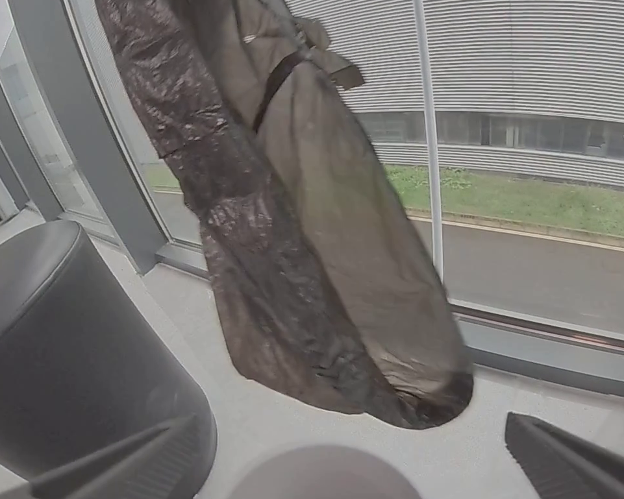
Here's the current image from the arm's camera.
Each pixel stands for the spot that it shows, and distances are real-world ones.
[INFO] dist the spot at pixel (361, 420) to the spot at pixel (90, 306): 473 millimeters
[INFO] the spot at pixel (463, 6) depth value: 342 millimeters
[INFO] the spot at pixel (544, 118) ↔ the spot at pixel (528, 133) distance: 30 millimeters
